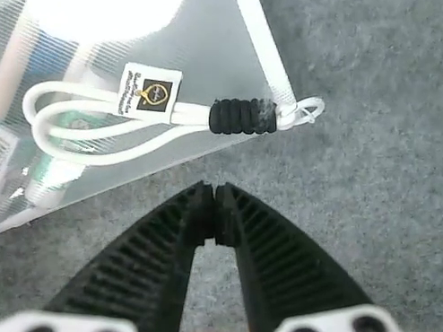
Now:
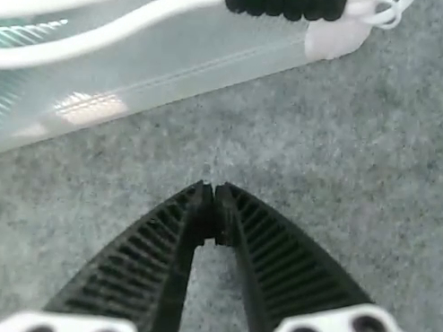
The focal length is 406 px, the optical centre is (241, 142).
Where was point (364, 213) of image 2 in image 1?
[307, 209]
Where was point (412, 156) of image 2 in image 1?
[338, 174]
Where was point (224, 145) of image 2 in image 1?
[222, 174]
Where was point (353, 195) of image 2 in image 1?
[300, 199]
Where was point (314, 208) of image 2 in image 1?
[278, 207]
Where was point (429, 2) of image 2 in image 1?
[355, 72]
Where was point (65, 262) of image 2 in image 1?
hidden
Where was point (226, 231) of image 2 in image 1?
on the gripper
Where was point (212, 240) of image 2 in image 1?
on the gripper
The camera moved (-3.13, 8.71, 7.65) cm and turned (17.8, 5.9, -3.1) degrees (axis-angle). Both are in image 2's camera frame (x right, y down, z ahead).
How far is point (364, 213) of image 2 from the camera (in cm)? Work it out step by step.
In image 1: (307, 209)
Lens distortion: small
Corrected for the turn = (307, 209) rotated by (-17.8, -5.9, 3.1) degrees = (261, 352)
Disparity in y = 352 - 213 = 139 px
Pixels from centre = 352 - 142 = 210 px
Depth = (focal length * move down - pixels from centre * move ahead) / disparity = (406 * 8.71 - 210 * 7.65) / 139 = (3536.26 - 1606.5) / 139 = 1929.76 / 139 = 13.9 cm
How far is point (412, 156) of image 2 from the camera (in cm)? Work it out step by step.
In image 1: (338, 174)
Lens distortion: small
Corrected for the turn = (338, 174) rotated by (-17.8, -5.9, 3.1) degrees = (295, 311)
Disparity in y = 311 - 156 = 155 px
Pixels from centre = 311 - 142 = 169 px
Depth = (focal length * move down - pixels from centre * move ahead) / disparity = (406 * 8.71 - 169 * 7.65) / 155 = (3536.26 - 1292.85) / 155 = 2243.41 / 155 = 14.5 cm
